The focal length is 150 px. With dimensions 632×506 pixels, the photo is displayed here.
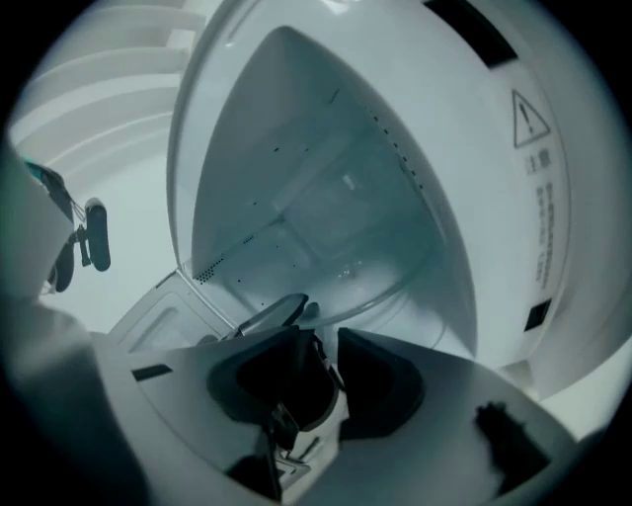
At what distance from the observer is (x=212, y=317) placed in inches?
8.12

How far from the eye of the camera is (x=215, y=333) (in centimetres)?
20.4
